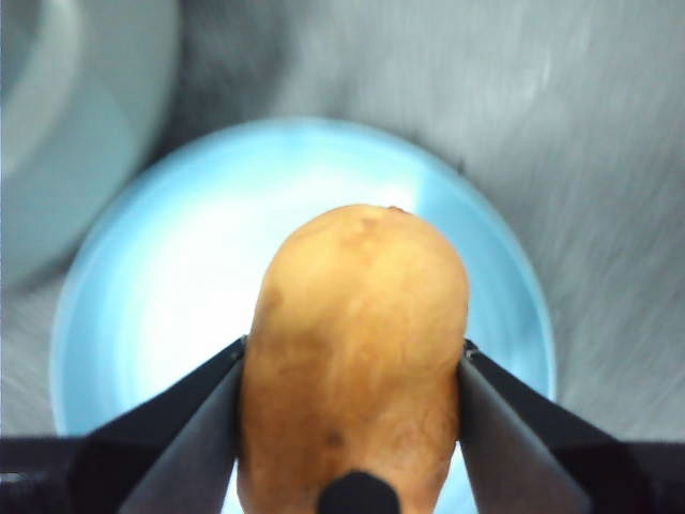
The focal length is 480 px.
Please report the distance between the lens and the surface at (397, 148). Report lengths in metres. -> Approximately 0.198 m
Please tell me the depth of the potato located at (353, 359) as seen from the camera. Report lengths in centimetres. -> Approximately 9.5 cm
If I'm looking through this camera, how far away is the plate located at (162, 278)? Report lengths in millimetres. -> Approximately 217 mm
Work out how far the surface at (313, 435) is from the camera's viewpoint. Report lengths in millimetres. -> Approximately 94 mm
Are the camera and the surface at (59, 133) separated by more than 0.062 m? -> Yes
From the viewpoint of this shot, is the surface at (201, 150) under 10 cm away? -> No
